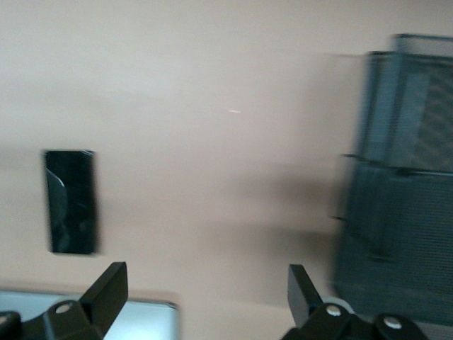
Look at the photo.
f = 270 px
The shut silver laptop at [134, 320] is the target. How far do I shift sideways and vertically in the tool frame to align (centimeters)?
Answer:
left 13.3 cm / down 20.3 cm
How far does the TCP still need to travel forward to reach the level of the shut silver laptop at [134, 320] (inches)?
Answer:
about 9.5 in
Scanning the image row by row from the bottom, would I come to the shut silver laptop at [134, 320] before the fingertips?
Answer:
yes
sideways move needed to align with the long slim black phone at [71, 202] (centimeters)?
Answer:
left 22.2 cm
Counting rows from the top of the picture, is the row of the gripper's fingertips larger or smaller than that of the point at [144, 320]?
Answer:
smaller
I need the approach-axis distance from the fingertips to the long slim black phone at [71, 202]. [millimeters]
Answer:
about 245 mm
